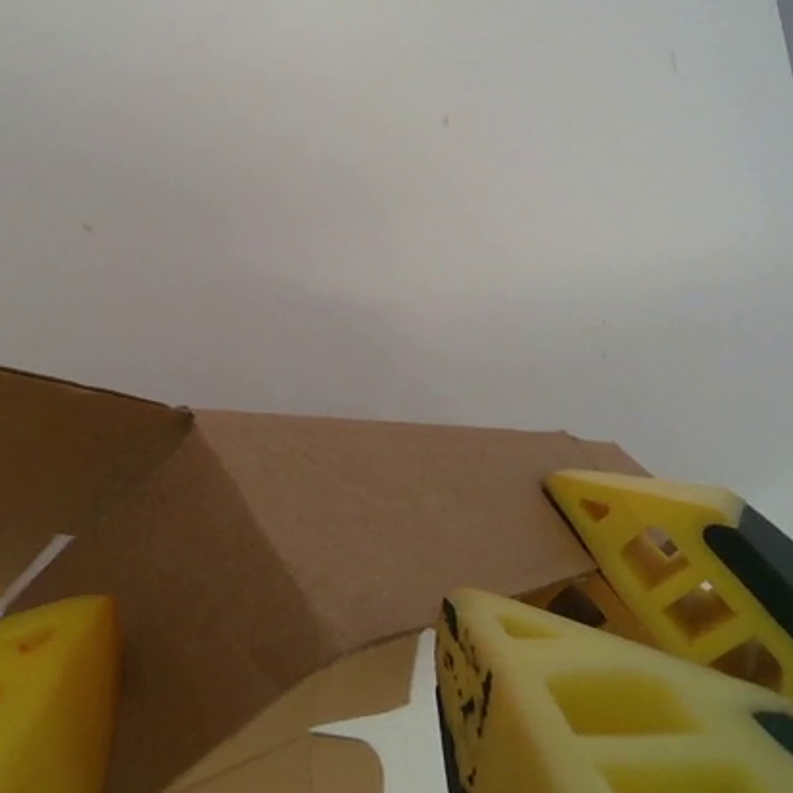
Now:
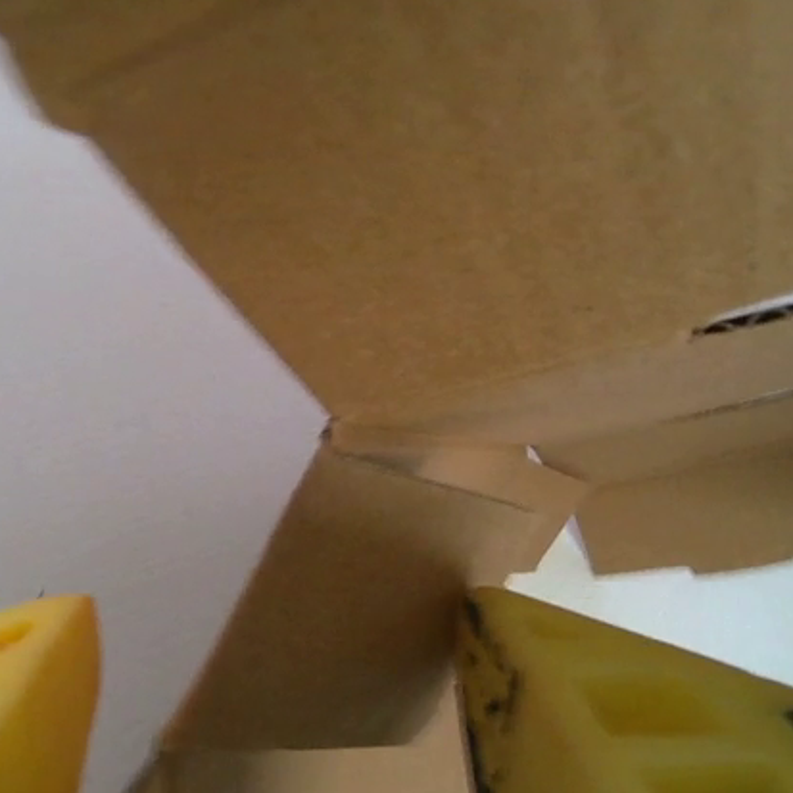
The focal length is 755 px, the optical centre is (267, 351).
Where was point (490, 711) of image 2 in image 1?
on the gripper
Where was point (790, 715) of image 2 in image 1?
on the gripper
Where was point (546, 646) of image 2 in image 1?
on the gripper
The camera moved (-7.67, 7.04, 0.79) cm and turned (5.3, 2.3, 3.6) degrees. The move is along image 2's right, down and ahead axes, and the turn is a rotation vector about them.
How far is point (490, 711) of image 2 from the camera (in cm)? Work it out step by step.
Match in image 1: it moves with the camera, so can't triangulate
Estimated depth ≈ 7.6 cm
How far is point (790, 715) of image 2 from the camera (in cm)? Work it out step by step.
Match in image 1: it moves with the camera, so can't triangulate
Estimated depth ≈ 5.6 cm
